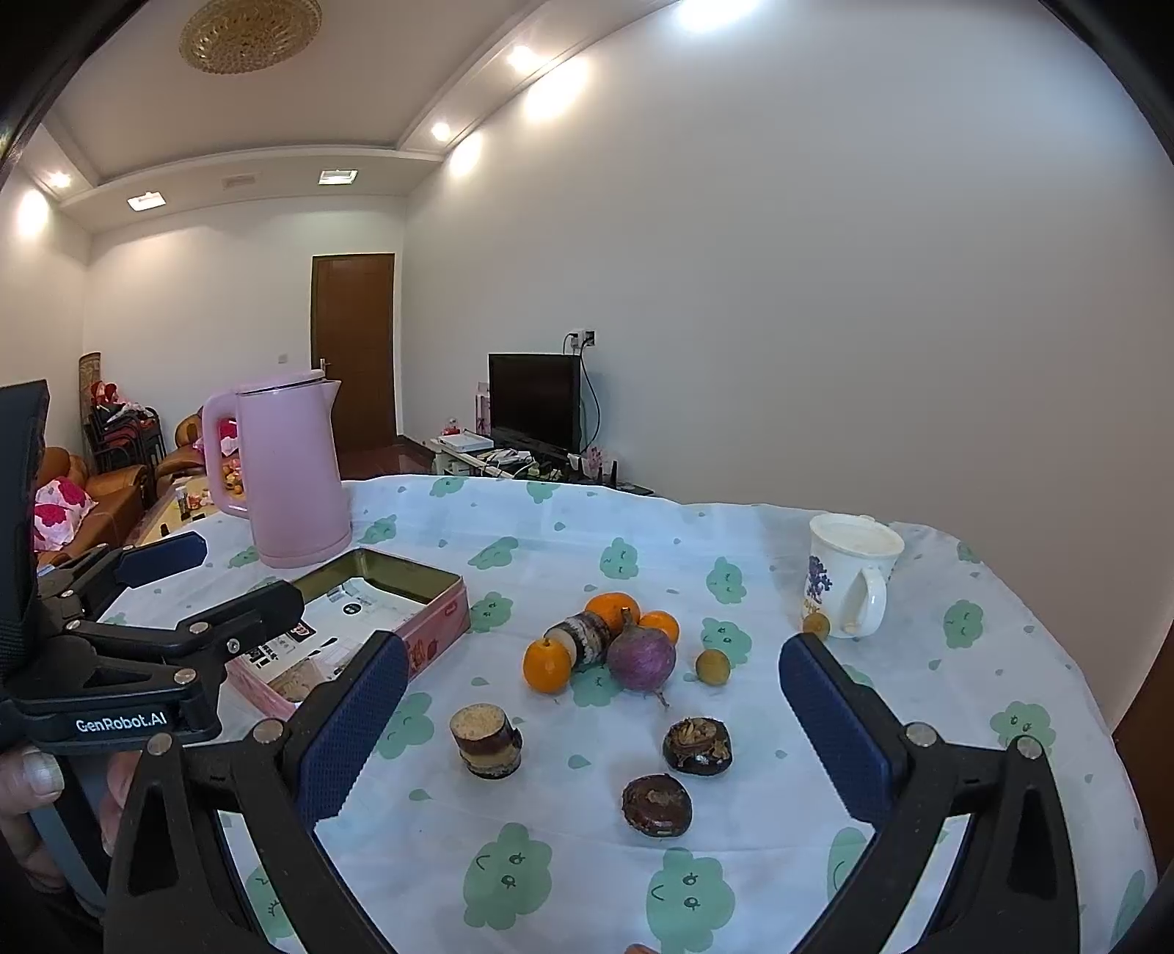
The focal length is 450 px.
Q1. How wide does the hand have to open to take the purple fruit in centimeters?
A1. 5.0 centimetres

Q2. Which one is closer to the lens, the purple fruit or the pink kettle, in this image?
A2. the purple fruit

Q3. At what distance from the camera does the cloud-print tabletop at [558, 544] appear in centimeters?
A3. 53.0 centimetres

